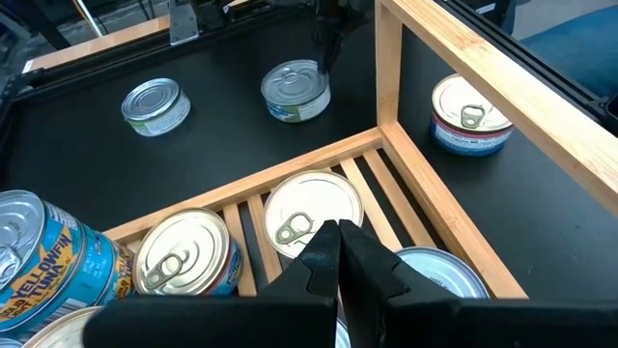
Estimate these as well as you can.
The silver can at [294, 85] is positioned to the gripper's left.
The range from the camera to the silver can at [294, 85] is 15.2 inches.
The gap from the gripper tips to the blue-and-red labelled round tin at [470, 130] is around 9.4 inches.
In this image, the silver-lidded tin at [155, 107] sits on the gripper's left.
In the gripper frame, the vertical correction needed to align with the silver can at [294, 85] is 1.2 inches up.
